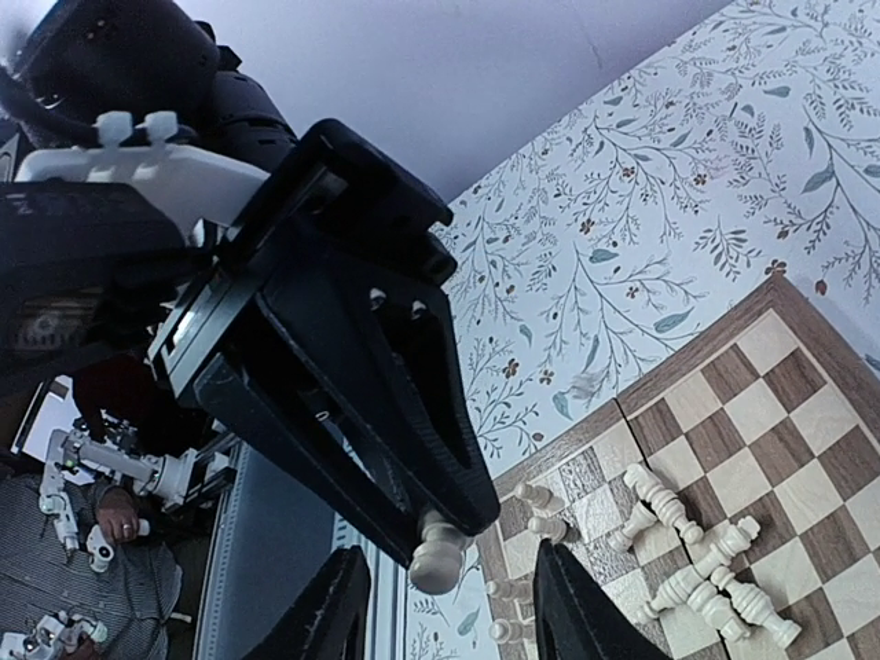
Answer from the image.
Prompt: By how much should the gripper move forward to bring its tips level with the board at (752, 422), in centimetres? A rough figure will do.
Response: approximately 12 centimetres

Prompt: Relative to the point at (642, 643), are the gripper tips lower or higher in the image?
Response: higher

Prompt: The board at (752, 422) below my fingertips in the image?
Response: no

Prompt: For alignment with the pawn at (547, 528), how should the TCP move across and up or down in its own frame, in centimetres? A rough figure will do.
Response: right by 7 centimetres / down by 14 centimetres

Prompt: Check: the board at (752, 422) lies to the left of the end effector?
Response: no

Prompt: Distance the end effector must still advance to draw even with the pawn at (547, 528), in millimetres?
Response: approximately 131 millimetres

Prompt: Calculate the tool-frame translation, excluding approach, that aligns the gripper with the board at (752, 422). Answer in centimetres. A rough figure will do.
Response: right by 18 centimetres / down by 6 centimetres

